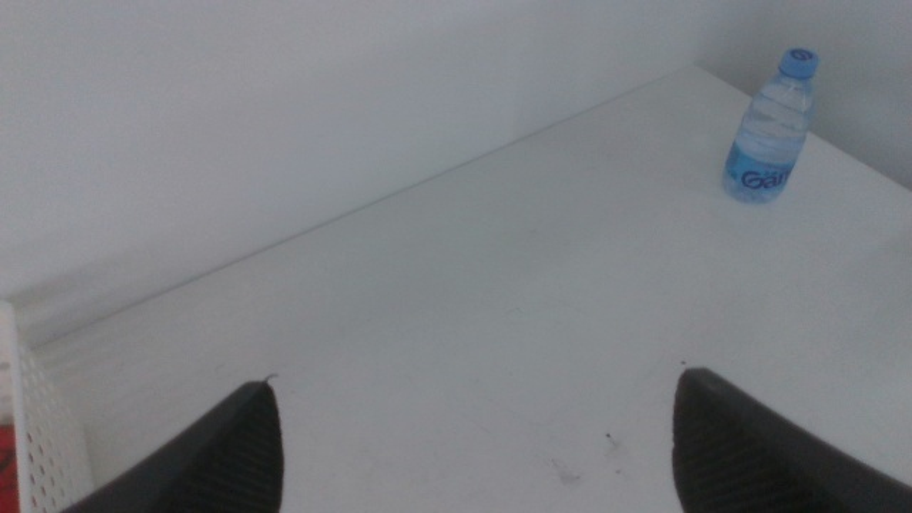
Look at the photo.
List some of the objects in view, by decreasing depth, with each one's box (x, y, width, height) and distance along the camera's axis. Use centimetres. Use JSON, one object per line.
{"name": "clear plastic water bottle", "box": [724, 48, 95, 154], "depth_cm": 63.1}
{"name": "red object", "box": [0, 426, 20, 87], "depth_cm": 49.4}
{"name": "white plastic basket", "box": [0, 302, 94, 211], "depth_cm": 42.7}

